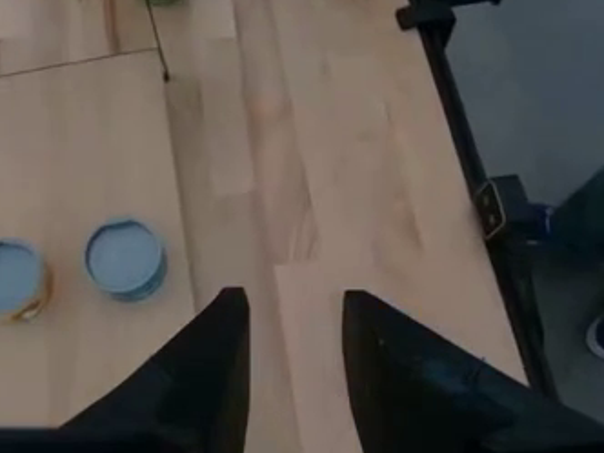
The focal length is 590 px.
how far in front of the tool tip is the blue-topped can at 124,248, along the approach 14.0 in.
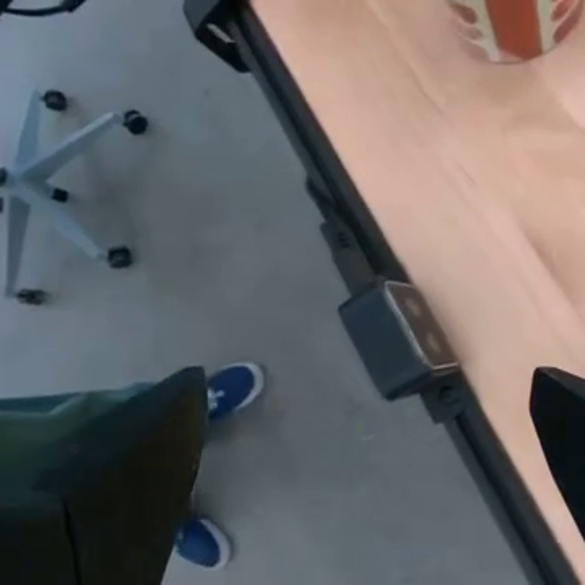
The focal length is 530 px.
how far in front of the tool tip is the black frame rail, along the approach 11.1 in.
